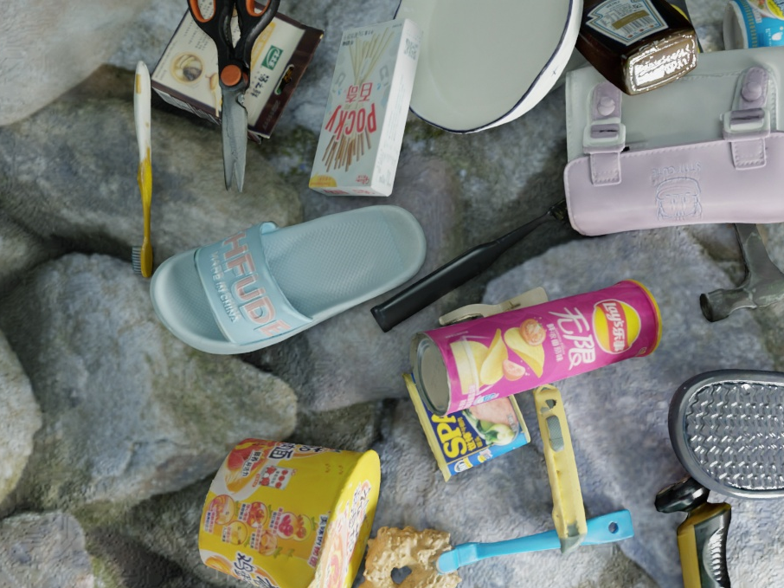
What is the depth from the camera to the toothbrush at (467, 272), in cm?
73.3
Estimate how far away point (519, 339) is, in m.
0.63
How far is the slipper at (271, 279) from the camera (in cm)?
70.1
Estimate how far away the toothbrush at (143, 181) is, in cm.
71.0
